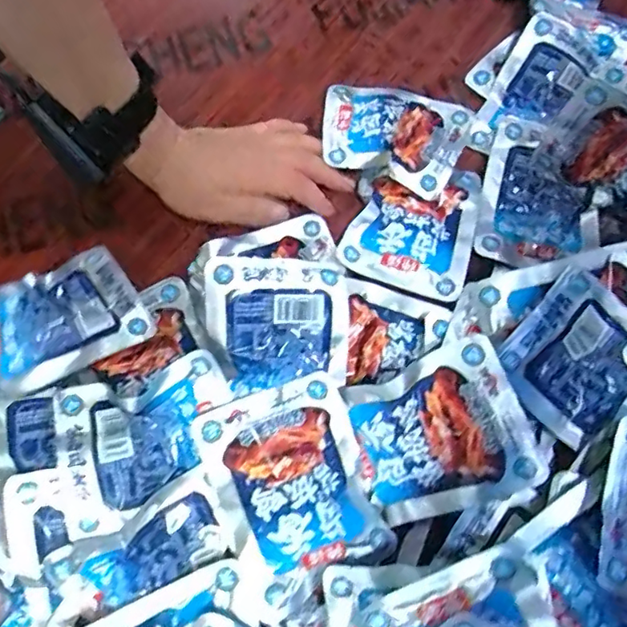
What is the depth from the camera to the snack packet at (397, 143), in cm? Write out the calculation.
Edge pixels: (324, 103), (462, 152)
Physical size across the line of sight ≈ 12.4 cm
Size in pixels = √((462 − 324)² + (152 − 103)²) = 146 px
Focal length ≈ 560 px
Depth = focal length × physical size ÷ size in pixels = 560 × 12.4 ÷ 146 = 47.6 cm
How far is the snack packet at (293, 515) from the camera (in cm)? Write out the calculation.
Edge pixels: (228, 403), (305, 604)
Physical size across the line of sight ≈ 13.9 cm
Size in pixels = √((305 − 228)² + (604 − 403)²) = 215 px
Depth = focal length × physical size ÷ size in pixels = 560 × 13.9 ÷ 215 = 36.2 cm
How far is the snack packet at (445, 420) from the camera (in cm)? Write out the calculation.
Edge pixels: (359, 468), (520, 404)
Physical size across the line of sight ≈ 11.1 cm
Size in pixels = √((520 − 359)² + (468 − 404)²) = 173 px
Depth = focal length × physical size ÷ size in pixels = 560 × 11.1 ÷ 173 = 35.9 cm
